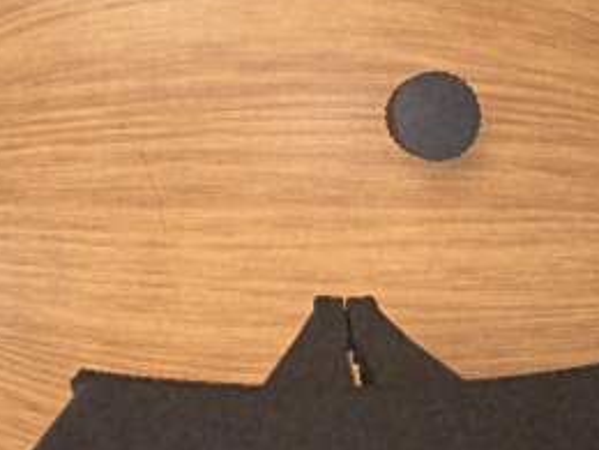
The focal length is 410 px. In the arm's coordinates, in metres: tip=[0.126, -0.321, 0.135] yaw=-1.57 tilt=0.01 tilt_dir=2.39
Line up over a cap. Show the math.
Cap: pixel (434, 116)
Going straight down, the gripper lands at: (336, 251)
Offset right in the picture ≈ 0.034 m
Offset up in the picture ≈ 0.058 m
Picture right, in the arm's axes = (cos(yaw), sin(yaw)) = (cos(-1.57), sin(-1.57)) = (0.001, -1.000)
Picture up, in the arm's axes = (-sin(yaw), cos(yaw)) = (1.000, 0.001)
Move = offset right * picture right + offset up * picture up = 0.034 * (0.001, -1.000) + 0.058 * (1.000, 0.001) = (0.058, -0.034) m
Target = tip + move = (0.126, -0.321) + (0.058, -0.034) = (0.184, -0.355) m
Distance to move = sqrt(0.058^2 + (-0.034)^2) = 0.067 m
Lined up before the move (within 0.02 m)? 0.067 >= 0.02, so no
